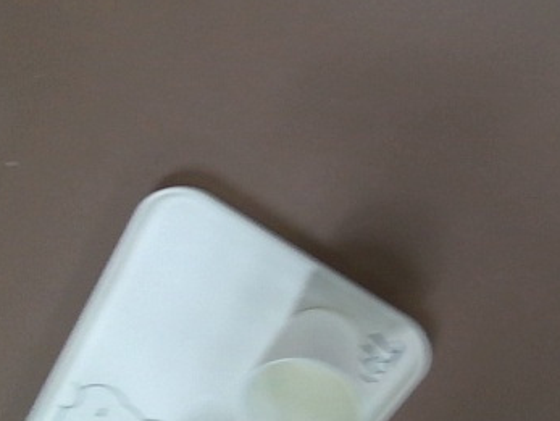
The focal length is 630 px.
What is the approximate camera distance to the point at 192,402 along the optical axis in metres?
0.47

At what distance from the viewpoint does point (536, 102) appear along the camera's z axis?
14.11 inches

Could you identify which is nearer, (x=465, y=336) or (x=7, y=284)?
(x=465, y=336)

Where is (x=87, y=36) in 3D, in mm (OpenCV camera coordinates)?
(-115, -106, 407)

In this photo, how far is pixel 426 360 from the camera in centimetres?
42.5

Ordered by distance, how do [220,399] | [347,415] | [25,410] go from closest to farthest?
[347,415]
[220,399]
[25,410]

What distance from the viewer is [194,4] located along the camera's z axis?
0.39m

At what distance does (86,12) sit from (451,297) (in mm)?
291

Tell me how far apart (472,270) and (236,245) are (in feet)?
0.52

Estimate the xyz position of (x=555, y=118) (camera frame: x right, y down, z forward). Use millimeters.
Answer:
(166, -56, 358)

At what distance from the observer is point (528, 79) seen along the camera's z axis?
35.5cm

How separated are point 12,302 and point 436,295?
0.31 metres

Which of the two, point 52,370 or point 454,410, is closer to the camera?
point 454,410

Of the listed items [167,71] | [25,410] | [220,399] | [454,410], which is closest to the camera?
[167,71]

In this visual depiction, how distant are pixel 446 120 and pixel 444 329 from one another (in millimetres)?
146

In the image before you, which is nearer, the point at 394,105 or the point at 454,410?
the point at 394,105

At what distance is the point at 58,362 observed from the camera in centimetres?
49.0

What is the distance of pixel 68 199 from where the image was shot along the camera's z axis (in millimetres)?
447

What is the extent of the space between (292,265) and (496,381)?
16.8 centimetres

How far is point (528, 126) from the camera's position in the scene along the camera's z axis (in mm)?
364

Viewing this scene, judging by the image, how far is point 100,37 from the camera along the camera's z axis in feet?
1.33

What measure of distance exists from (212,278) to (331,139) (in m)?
0.13

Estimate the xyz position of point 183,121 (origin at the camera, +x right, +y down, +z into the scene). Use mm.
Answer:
(-59, -55, 411)
